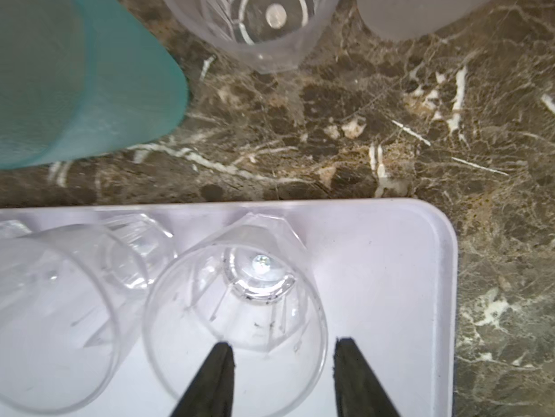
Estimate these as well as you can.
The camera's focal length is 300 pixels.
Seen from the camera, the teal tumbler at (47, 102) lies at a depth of 4.2 inches.
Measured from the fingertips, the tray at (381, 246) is 5.5 inches away.
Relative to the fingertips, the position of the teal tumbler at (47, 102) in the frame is higher.
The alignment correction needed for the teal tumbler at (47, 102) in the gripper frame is 3.2 inches to the left and 2.5 inches up.
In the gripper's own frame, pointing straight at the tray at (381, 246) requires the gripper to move down.
